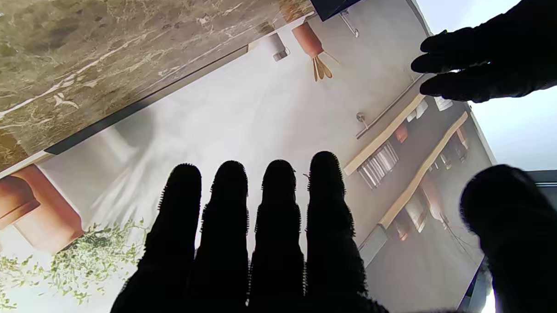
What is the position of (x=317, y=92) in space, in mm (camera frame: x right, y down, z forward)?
(115, -190, 744)

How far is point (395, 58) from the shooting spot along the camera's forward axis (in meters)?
0.881

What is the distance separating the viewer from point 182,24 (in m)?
0.295

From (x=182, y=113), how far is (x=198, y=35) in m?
0.256

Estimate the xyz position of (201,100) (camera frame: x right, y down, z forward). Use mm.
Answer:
(-185, -134, 599)

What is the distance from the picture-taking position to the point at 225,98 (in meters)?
0.626

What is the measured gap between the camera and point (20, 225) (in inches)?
16.71

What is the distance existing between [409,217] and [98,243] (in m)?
0.886

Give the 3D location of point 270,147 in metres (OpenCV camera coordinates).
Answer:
(-0.021, -0.024, 0.670)

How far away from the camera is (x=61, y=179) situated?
457 mm

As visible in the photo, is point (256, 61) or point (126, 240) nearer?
point (126, 240)

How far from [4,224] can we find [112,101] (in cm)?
29.3

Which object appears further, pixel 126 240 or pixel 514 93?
pixel 126 240

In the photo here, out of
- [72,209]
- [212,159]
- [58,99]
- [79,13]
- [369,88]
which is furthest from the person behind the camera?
[369,88]

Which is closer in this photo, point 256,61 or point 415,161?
point 256,61

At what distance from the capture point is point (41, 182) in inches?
17.38

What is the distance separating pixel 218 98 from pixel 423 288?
2.991 ft

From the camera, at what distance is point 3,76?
0.193 meters

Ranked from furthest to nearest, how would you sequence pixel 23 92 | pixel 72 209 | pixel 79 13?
1. pixel 72 209
2. pixel 23 92
3. pixel 79 13

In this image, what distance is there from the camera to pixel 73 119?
0.363m

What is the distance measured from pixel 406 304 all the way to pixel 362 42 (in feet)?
2.861

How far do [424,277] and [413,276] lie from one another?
55 millimetres

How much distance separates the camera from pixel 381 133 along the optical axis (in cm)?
82.6
